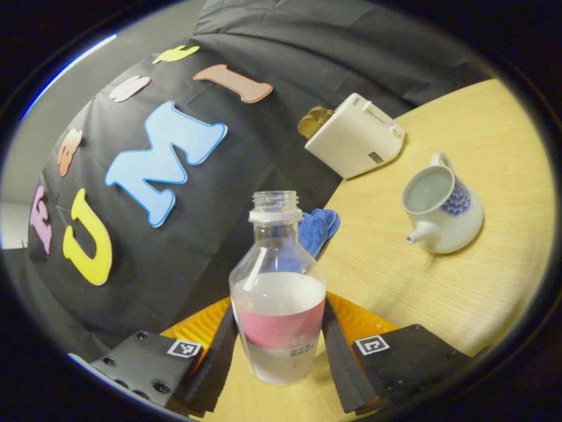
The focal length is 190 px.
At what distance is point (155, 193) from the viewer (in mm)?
437

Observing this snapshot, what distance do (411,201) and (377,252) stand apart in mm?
113

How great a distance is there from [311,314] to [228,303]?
6.4 centimetres

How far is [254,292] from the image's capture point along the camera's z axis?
0.092m

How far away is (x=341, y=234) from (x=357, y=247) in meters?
0.077

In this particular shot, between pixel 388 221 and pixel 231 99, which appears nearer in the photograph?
pixel 388 221

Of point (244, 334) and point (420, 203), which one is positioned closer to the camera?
point (244, 334)

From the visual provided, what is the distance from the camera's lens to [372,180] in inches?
14.86

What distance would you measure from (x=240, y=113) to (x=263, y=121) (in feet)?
0.249

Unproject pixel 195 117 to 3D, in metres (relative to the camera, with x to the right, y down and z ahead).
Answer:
(-0.255, -0.325, 0.460)

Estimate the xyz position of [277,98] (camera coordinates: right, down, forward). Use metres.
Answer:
(-0.009, -0.426, 0.517)

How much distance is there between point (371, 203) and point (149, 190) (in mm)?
557

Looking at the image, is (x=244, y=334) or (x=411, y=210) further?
(x=411, y=210)

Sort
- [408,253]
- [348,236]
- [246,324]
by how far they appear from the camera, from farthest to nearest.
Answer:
1. [348,236]
2. [408,253]
3. [246,324]

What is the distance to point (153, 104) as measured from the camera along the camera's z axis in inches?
16.94

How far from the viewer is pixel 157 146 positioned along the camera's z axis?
1.426 ft

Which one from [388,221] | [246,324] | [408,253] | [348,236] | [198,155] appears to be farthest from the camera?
[198,155]

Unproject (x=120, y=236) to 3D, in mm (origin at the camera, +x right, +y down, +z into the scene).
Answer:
(-501, 89, 421)

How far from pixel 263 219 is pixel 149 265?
0.543 metres

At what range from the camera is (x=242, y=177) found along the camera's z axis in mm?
487

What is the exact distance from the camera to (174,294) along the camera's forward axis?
1.484ft

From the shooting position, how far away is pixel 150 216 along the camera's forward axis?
43.6 cm

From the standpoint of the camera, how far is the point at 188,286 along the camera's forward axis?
1.513 ft
